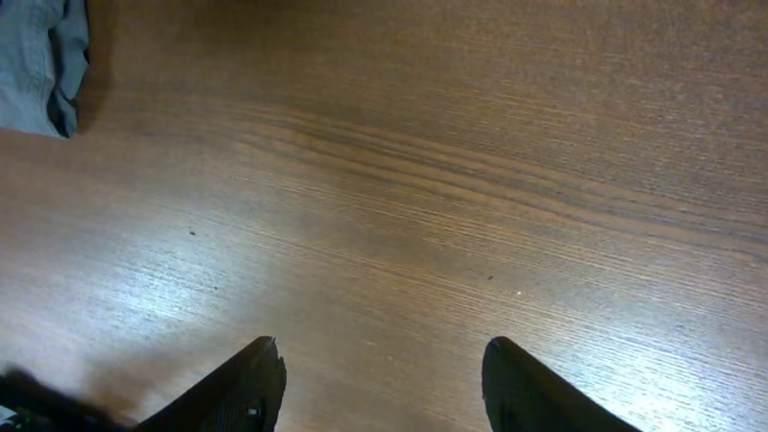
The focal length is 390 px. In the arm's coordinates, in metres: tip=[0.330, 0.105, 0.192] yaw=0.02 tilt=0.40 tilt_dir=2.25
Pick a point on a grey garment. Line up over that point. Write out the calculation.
Grey garment: at (43, 24)
Where the gripper would land: (451, 233)
Error right in the picture ≈ -0.332 m
Error up in the picture ≈ 0.163 m
Picture right, in the arm's axes = (cos(yaw), sin(yaw)) = (cos(0.02), sin(0.02)) = (1.000, 0.020)
Picture up, in the arm's axes = (-sin(yaw), cos(yaw)) = (-0.020, 1.000)
Move = error right * picture right + error up * picture up = -0.332 * (1.000, 0.020) + 0.163 * (-0.020, 1.000) = (-0.335, 0.156) m
Goal = tip + move = (0.330, 0.105) + (-0.335, 0.156) = (-0.005, 0.261) m
Length of the move = sqrt((-0.335)^2 + 0.156^2) = 0.370 m
Lined up before the move (within 0.02 m)? 0.370 >= 0.02, so no
